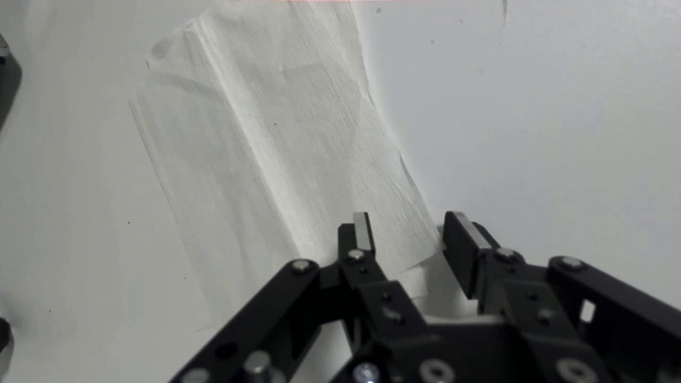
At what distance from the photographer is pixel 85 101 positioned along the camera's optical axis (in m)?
0.292

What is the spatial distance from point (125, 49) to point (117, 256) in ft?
0.510

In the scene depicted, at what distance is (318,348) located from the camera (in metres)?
0.196

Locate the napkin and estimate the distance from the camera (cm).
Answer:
(298, 127), 20.9 cm

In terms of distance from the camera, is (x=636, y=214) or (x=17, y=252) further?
(x=17, y=252)

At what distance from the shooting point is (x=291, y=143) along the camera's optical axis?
0.695 ft

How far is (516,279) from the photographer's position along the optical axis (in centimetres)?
11.0

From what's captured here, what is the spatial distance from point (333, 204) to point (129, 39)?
209 millimetres

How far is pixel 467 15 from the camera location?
17.1cm

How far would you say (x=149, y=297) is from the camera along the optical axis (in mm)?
254

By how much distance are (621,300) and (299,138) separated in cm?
15.9

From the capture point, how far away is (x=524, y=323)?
0.274ft

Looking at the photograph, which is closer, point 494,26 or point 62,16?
point 494,26

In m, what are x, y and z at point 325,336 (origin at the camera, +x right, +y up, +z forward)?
(-0.005, -0.078, 0.195)

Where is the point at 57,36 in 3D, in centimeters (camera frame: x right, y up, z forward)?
(-23.8, 13.2, 31.2)

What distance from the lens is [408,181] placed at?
178 mm

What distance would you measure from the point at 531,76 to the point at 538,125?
22mm

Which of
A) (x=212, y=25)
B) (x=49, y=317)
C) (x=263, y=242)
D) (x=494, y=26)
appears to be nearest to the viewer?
(x=494, y=26)
